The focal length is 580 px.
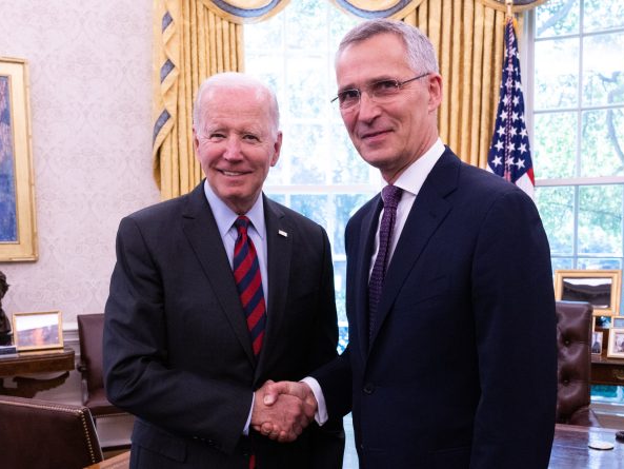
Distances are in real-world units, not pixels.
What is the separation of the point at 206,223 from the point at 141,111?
3675mm

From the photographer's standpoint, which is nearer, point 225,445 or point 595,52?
point 225,445

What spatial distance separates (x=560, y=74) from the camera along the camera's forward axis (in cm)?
503

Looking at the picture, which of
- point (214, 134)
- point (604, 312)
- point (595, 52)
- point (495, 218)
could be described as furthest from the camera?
point (595, 52)

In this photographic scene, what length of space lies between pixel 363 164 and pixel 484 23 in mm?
1517

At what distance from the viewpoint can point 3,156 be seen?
4.43 metres

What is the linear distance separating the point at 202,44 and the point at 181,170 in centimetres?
104

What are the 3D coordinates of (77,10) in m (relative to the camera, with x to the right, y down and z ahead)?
(-1.89, -1.80, 4.68)

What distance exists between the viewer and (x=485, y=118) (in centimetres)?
481

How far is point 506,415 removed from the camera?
1.20 metres

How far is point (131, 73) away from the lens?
16.0 feet

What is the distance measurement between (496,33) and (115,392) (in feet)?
14.3

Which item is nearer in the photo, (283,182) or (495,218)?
(495,218)

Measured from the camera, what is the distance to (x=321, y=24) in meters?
5.24

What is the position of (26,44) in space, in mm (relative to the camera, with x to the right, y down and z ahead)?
(-2214, -1470, 4502)

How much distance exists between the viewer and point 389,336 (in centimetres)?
135

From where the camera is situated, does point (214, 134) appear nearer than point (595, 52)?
Yes

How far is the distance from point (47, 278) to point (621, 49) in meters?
5.00

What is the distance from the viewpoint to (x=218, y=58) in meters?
4.82

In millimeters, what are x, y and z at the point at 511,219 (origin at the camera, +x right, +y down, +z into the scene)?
(414, -31, 1220)

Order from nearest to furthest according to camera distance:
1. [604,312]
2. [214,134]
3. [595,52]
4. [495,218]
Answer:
[495,218], [214,134], [604,312], [595,52]

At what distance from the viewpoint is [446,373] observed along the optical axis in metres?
1.29

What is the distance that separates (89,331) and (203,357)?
3314 mm
